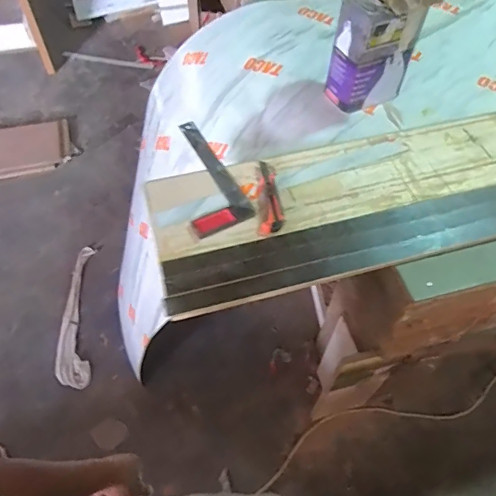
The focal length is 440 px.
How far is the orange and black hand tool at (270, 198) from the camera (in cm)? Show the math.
Edge pixels: (264, 161), (266, 236)
True size across the view: about 14.7 cm
Size in pixels = sqrt((266 - 264)^2 + (236 - 161)^2) = 75 px
Distance = focal length * true size / size in pixels = 440 * 14.7 / 75 = 86.2 cm
